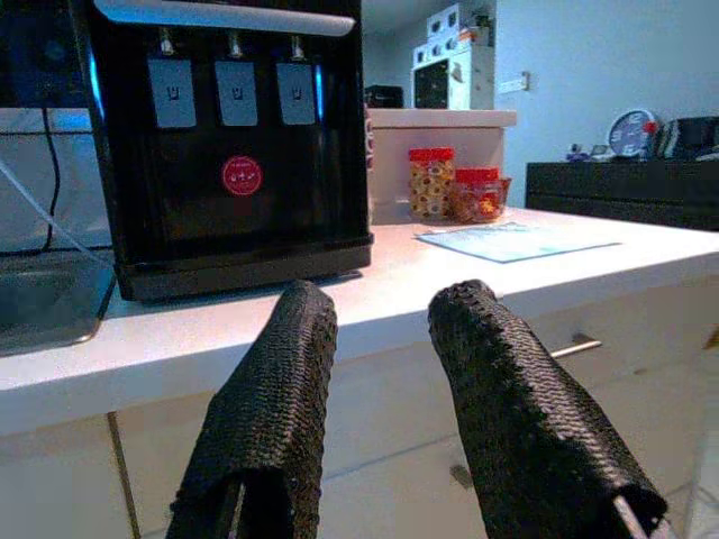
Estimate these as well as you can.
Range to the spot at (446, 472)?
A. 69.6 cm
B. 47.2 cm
B.

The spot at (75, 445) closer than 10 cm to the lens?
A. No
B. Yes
A.

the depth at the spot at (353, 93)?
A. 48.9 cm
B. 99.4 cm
A.

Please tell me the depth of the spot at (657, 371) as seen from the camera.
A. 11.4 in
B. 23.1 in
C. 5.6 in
B.

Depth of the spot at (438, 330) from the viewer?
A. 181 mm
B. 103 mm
B.

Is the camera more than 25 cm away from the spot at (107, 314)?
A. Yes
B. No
A.

